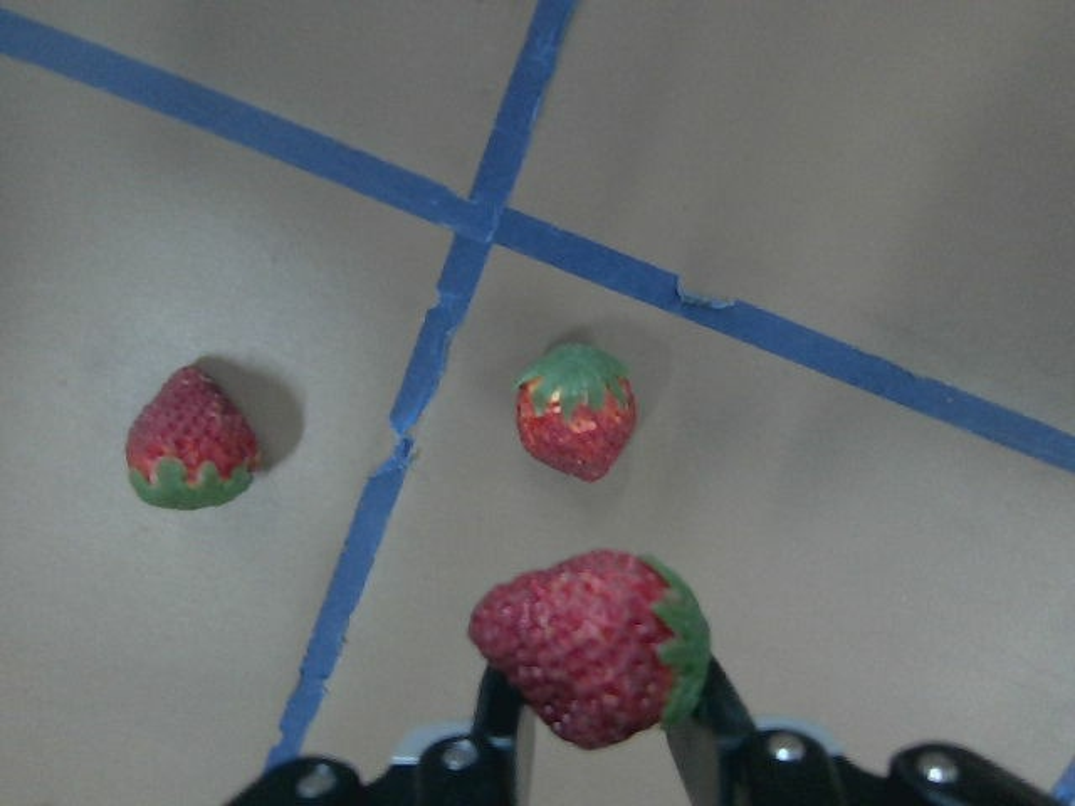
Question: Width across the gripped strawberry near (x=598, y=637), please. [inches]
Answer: roughly 1.3 inches

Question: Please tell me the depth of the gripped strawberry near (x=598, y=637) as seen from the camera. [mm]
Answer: roughly 121 millimeters

